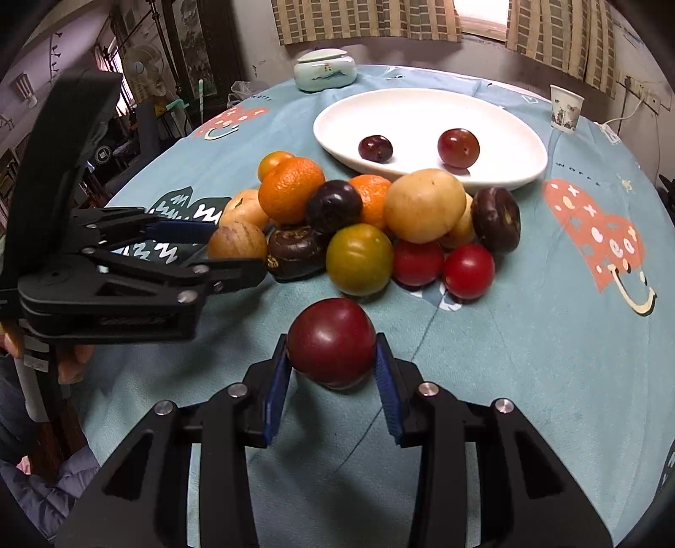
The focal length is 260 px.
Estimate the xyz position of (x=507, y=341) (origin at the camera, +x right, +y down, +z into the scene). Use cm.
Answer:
(9.9, 3.8, 12.0)

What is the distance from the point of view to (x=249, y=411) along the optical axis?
69 millimetres

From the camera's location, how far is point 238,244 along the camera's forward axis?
0.152 meters

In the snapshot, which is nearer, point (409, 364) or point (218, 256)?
point (409, 364)

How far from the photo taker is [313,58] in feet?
1.270

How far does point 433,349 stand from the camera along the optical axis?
0.418ft

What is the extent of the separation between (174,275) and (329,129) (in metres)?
0.241

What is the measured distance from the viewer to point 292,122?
1.091ft

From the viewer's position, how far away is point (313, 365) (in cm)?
9.8

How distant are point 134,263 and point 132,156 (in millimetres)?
3689

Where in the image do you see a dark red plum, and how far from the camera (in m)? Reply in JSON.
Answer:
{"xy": [332, 340], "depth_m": 0.098}

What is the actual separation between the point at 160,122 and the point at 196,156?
2.832 m

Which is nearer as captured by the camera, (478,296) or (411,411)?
(411,411)

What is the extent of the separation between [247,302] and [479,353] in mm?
143

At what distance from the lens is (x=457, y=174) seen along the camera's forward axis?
20.5 cm

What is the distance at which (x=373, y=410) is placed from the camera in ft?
0.370

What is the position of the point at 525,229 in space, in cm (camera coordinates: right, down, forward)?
(15.1, -3.6, 16.2)

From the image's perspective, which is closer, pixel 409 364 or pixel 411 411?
pixel 411 411
